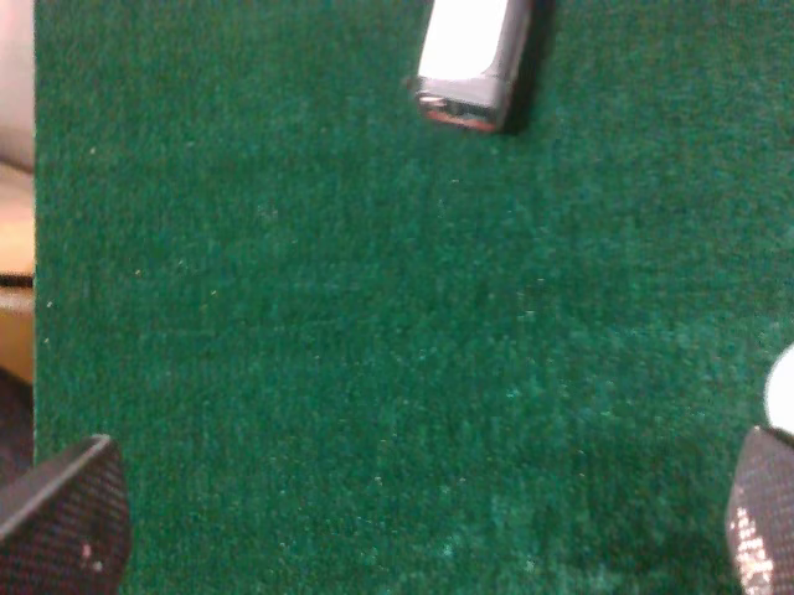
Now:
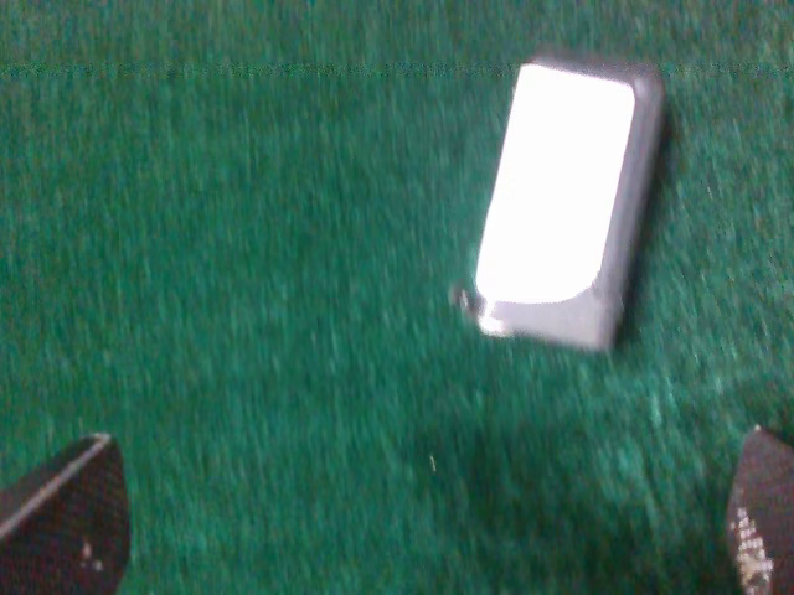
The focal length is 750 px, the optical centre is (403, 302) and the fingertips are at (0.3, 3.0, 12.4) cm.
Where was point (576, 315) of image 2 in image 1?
[481, 88]
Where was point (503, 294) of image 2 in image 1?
[435, 75]
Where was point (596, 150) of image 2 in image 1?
out of view
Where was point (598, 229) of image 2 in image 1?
[495, 18]
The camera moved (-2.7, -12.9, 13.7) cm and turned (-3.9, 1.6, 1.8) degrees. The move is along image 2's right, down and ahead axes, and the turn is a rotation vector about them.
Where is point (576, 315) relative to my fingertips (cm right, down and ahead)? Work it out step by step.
Same point in image 1: (481, 88)
Lens distortion: small
Corrected for the turn = (481, 88) rotated by (3.9, -1.6, -1.8) degrees = (454, 30)
Disparity in y = 30 − 315 = -285 px
Pixels from centre = 30 − 302 = -272 px
Depth = (focal length × move down − pixels from centre × move ahead) / disparity = (750 × (-12.9) − (-272) × 13.7) / (-285) = (-9675 − (-3726.4)) / (-285) = -5948.6 / (-285) = 20.9 cm
Right of the camera = (x − centre x) × depth / focal length = (576 − 403) × 20.9 / 750 = 4.8 cm
Down from the camera = (y − centre y) × depth / focal length = (315 − 302) × 20.9 / 750 = 0.4 cm
From the fingertips = (right, down, depth) − fingertips = (4.8, 0.4, 20.9) − (0.3, 3.0, 12.4) = (4.5, -2.6, 8.5) cm
Between the fingers? no
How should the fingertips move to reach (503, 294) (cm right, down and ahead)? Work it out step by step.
Same point in image 1: (435, 75)
Lens distortion: small
Corrected for the turn = (435, 75) rotated by (3.9, -1.6, -1.8) degrees = (406, 18)
Disparity in y = 18 − 294 = -276 px
Pixels from centre = 18 − 302 = -284 px
Depth = (focal length × move down − pixels from centre × move ahead) / disparity = (750 × (-12.9) − (-284) × 13.7) / (-276) = (-9675 − (-3890.8)) / (-276) = -5784.2 / (-276) = 21.0 cm
Right of the camera = (x − centre x) × depth / focal length = (503 − 403) × 21.0 / 750 = 2.8 cm
Down from the camera = (y − centre y) × depth / focal length = (294 − 302) × 21.0 / 750 = -0.2 cm
From the fingertips = (right, down, depth) − fingertips = (2.8, -0.2, 21.0) − (0.3, 3.0, 12.4) = (2.5, -3.2, 8.6) cm
Between the fingers? no
